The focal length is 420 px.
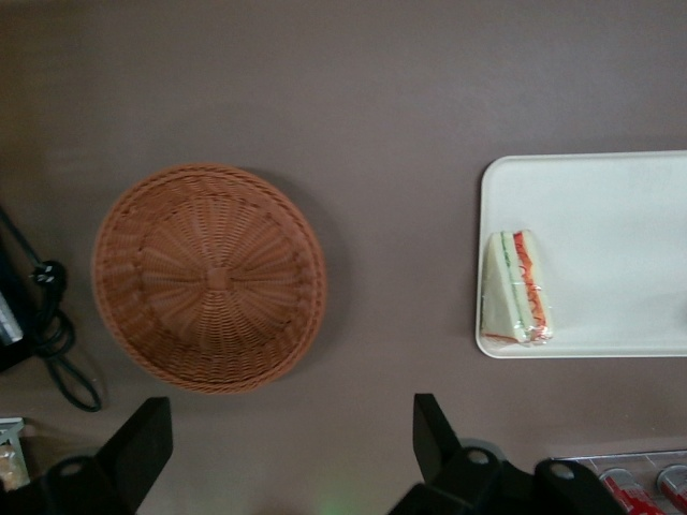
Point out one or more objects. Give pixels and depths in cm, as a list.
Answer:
- basket [209,277]: 55.1 cm
- tray [600,205]: 51.6 cm
- sandwich [515,289]: 48.8 cm

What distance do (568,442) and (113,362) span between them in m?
0.667

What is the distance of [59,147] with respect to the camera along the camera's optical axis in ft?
1.764

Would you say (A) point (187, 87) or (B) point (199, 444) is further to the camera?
(B) point (199, 444)

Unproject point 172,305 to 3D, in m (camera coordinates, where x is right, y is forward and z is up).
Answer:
(-0.235, 0.561, -0.057)

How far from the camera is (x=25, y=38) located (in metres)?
0.510

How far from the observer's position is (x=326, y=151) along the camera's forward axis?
521 mm

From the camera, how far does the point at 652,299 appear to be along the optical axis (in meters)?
0.539

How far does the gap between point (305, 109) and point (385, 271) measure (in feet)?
0.751

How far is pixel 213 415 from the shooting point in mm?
614

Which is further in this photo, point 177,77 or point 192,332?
point 192,332

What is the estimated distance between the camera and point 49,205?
0.556 metres

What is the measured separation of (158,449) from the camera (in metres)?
0.135

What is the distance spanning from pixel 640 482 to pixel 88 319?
826mm

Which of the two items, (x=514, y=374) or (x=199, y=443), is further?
(x=199, y=443)

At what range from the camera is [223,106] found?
0.515 m

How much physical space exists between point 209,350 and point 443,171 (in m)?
0.391

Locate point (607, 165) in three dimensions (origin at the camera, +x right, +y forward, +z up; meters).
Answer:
(0.318, 0.505, 0.119)
